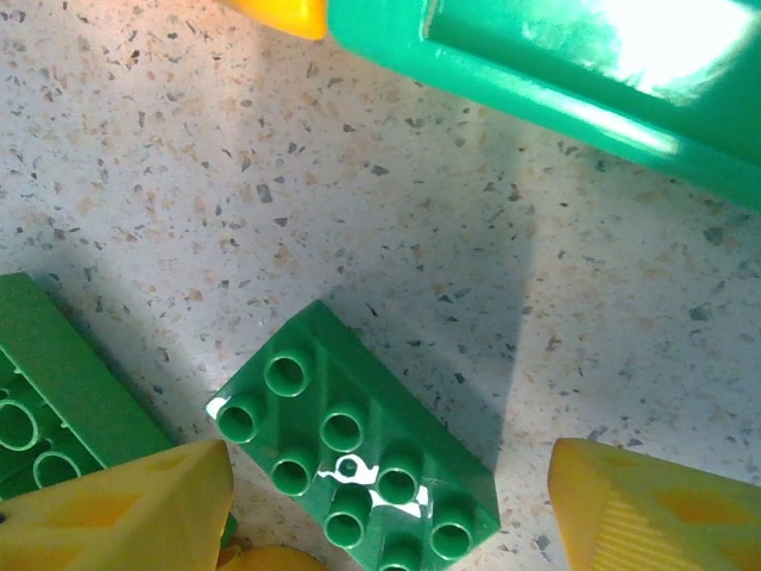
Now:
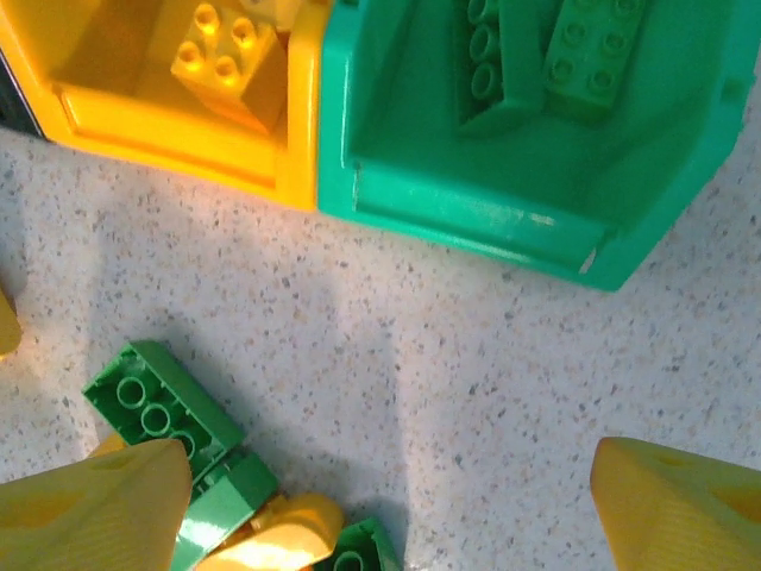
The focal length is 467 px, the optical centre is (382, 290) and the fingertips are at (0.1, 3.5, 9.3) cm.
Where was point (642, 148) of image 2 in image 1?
out of view
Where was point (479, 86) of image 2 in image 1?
out of view
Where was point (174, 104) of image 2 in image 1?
out of view
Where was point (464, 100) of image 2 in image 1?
out of view
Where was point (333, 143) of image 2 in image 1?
out of view
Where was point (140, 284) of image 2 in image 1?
[3, 166]
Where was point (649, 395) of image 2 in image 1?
out of view
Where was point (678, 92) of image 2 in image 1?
out of view
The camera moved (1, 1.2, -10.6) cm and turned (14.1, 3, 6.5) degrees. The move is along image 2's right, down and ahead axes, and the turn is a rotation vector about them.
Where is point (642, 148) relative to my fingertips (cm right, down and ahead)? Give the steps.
Match in image 1: out of view, so can't triangulate
Depth: about 16.5 cm
Right of the camera = (x - centre x) * depth / focal length = (642 - 382) * 16.5 / 467 = 9.2 cm
Down from the camera = (y - centre y) * depth / focal length = (148 - 290) * 16.5 / 467 = -5.0 cm
From the fingertips = (right, down, depth) - fingertips = (9.2, -5.0, 16.5) - (0.1, 3.5, 9.3) = (9.1, -8.5, 7.2) cm
Would closing now pinch that exact spot? no
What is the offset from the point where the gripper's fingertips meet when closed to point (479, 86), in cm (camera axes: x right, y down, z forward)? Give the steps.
Match in image 1: out of view, so can't triangulate
Depth: about 19.2 cm
Right of the camera = (x - centre x) * depth / focal length = (479 - 382) * 19.2 / 467 = 4.0 cm
Down from the camera = (y - centre y) * depth / focal length = (86 - 290) * 19.2 / 467 = -8.4 cm
From the fingertips = (right, down, depth) - fingertips = (4.0, -8.4, 19.2) - (0.1, 3.5, 9.3) = (3.9, -11.9, 9.9) cm
Would closing now pinch that exact spot? no
